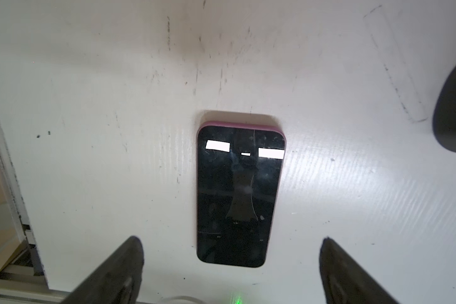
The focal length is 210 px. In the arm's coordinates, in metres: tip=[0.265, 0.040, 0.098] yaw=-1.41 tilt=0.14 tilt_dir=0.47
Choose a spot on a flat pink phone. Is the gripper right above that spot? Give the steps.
Flat pink phone: pixel (238, 194)
Spot straight below the gripper: (233, 161)
Gap right in the picture ≈ 0.004 m
Gap up in the picture ≈ -0.032 m
Picture right, in the arm's axes = (cos(yaw), sin(yaw)) = (cos(-1.41), sin(-1.41)) = (0.160, -0.987)
Picture up, in the arm's axes = (-sin(yaw), cos(yaw)) = (0.987, 0.160)
Move = gap right * picture right + gap up * picture up = 0.004 * (0.160, -0.987) + (-0.032) * (0.987, 0.160) = (-0.031, -0.009) m
New position = tip + move = (0.265, 0.040) + (-0.031, -0.009) = (0.234, 0.031) m
Distance to move = sqrt((-0.031)^2 + (-0.009)^2) = 0.032 m
Lined up (within 0.02 m)? 0.032 >= 0.02, so no
